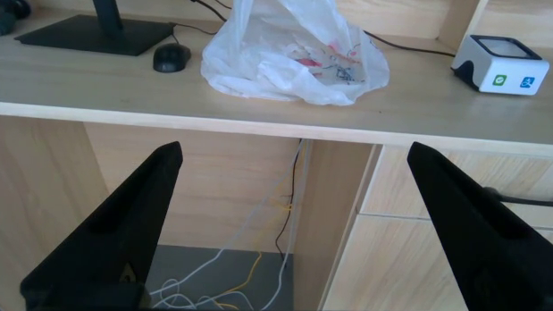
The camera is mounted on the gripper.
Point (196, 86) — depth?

442 mm

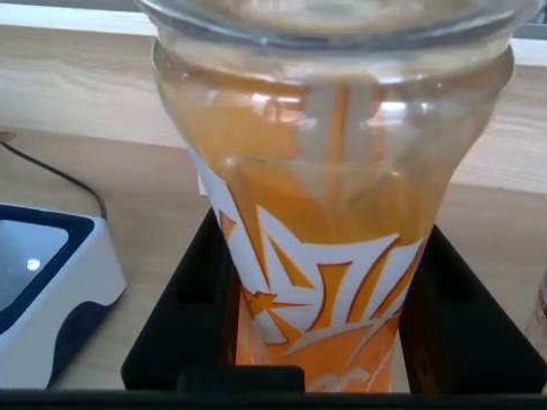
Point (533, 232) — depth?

346 mm

